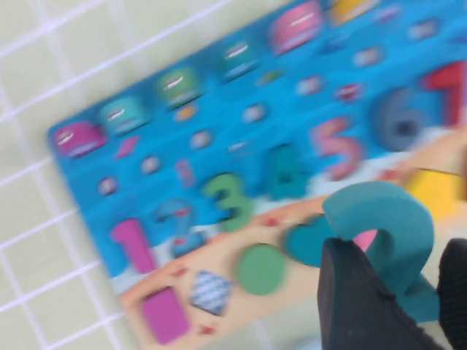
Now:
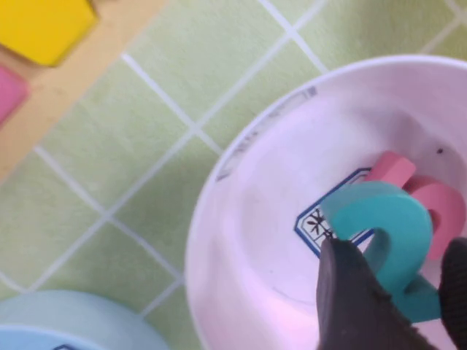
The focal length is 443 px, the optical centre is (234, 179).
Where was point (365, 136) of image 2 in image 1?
out of view
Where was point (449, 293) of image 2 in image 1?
on the gripper
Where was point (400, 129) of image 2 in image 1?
out of view
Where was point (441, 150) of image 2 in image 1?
out of view
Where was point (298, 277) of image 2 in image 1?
out of view
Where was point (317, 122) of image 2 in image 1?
out of view
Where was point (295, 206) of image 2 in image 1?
out of view
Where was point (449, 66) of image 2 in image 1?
out of view
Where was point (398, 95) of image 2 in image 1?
out of view
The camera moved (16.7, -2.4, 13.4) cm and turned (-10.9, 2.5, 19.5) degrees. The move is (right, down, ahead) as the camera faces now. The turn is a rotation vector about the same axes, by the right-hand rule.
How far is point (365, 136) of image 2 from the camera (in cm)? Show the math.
Same point in image 1: out of view, so can't triangulate
Depth by eye ≈ 16.6 cm
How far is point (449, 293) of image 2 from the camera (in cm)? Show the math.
Same point in image 1: it moves with the camera, so can't triangulate
Depth by eye ≈ 11.7 cm
